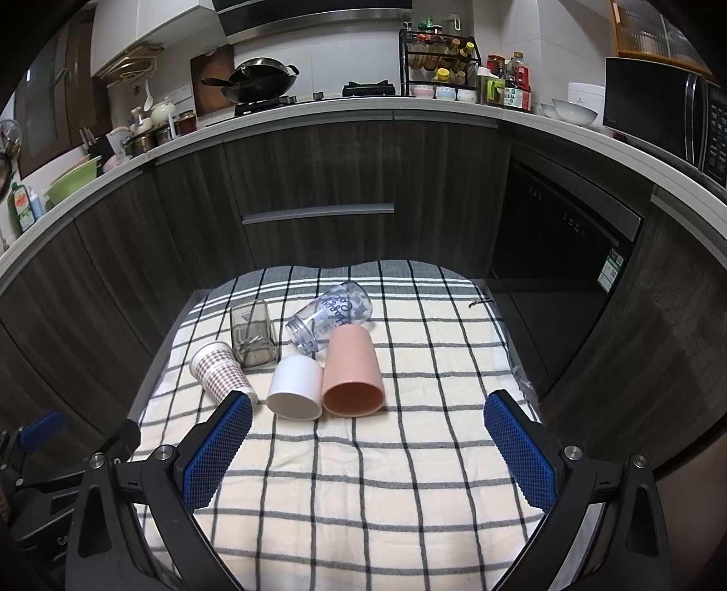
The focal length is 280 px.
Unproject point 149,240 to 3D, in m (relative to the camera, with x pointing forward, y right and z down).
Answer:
(0.851, -0.881, -0.293)

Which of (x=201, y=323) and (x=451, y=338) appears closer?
(x=451, y=338)

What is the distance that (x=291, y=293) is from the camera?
52.3 centimetres

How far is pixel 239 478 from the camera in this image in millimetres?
268

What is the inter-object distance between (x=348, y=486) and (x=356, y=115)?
3.084 ft

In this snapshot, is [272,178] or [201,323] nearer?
[201,323]

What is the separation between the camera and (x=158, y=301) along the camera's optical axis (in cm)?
94.0

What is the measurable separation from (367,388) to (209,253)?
3.538 feet

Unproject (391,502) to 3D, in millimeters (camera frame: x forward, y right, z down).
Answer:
(252, 27, 206)

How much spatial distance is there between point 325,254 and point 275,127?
53.8 centimetres

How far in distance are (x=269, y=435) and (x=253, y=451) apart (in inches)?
1.18

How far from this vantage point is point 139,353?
80.7cm

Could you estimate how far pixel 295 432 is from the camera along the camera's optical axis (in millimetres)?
320

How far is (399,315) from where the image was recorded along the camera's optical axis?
465 millimetres

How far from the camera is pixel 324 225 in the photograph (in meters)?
1.011

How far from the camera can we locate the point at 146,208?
0.801 m

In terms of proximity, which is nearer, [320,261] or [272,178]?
[272,178]

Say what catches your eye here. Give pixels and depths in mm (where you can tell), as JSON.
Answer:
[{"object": "white cup", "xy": [295, 386], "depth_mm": 297}, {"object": "square glass", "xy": [252, 334]}, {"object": "paper cup", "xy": [221, 369], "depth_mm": 321}]
